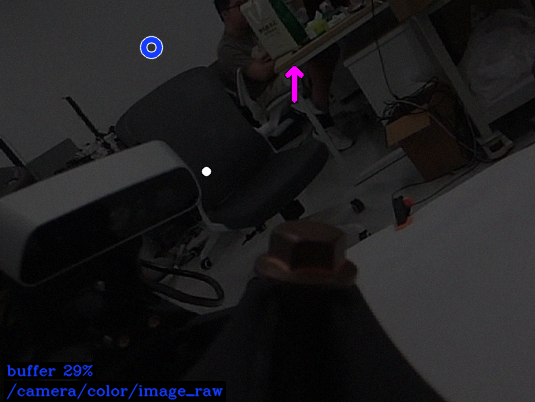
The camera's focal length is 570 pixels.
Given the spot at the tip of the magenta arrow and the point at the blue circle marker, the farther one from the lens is the point at the blue circle marker.
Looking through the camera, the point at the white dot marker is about 2.29 meters away.
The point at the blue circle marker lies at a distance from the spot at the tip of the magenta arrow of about 1.46 meters.
